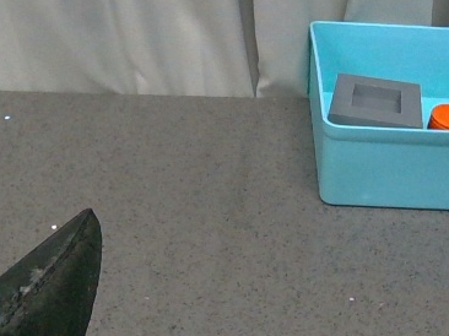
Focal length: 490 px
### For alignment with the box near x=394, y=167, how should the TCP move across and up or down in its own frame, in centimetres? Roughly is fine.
12 centimetres right / 19 centimetres down

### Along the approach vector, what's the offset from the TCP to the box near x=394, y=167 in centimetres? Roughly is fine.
30 centimetres

